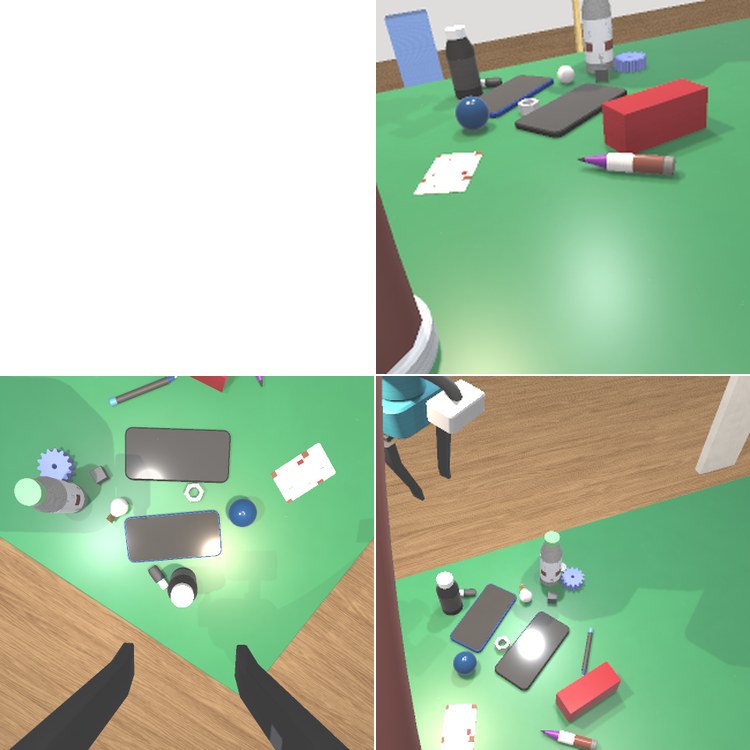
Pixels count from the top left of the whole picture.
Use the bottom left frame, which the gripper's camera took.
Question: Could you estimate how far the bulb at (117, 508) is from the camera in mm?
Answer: 456 millimeters

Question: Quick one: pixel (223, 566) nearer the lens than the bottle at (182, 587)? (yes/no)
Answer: no

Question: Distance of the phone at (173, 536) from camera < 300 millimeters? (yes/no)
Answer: no

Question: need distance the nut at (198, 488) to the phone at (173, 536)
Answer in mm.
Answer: 83 millimeters

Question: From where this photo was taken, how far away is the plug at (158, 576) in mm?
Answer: 484 millimeters

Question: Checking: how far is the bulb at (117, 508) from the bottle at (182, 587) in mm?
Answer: 160 millimeters

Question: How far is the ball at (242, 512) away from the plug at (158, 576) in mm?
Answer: 162 millimeters

